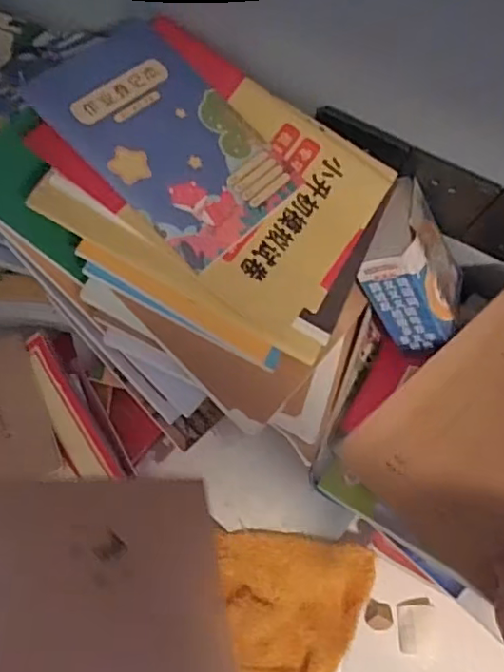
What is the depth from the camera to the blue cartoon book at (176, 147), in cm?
50.1
